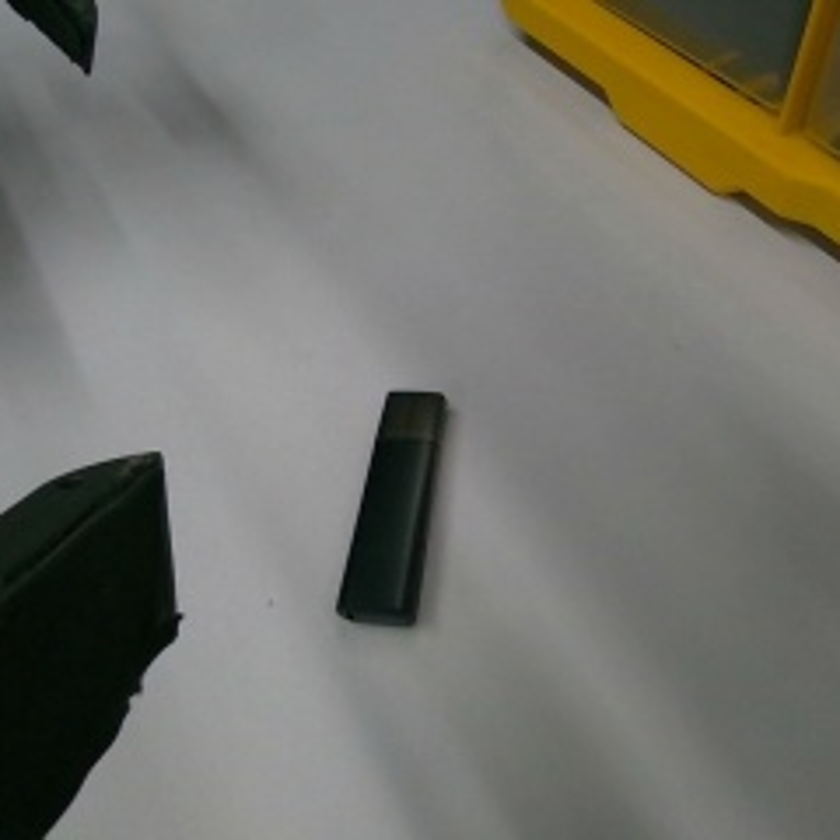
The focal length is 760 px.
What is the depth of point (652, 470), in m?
0.193
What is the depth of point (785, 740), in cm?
15.6
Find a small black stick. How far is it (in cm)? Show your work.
Pixel: (393, 509)
Edges: (361, 501), (427, 512)
Apparent size = sqrt((427 - 361)^2 + (512 - 501)^2) = 67 px
True size: about 1.6 cm
Distance from the camera = focal length * true size / apparent size = 760 * 1.6 / 67 = 18.1 cm
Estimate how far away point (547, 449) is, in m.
0.199
